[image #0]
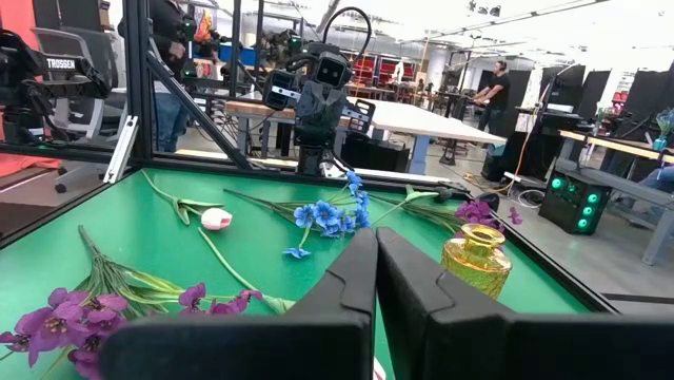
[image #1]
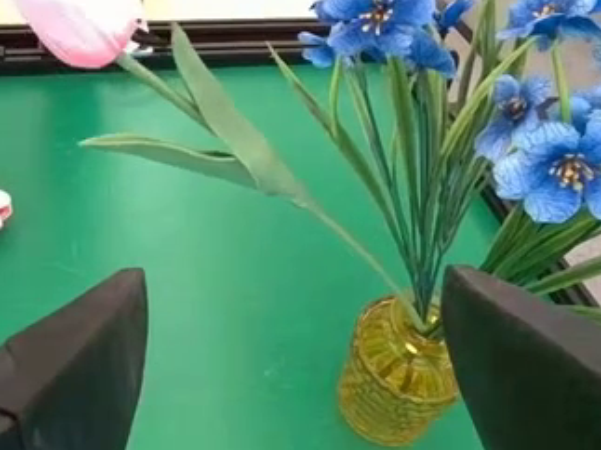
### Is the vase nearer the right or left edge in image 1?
right

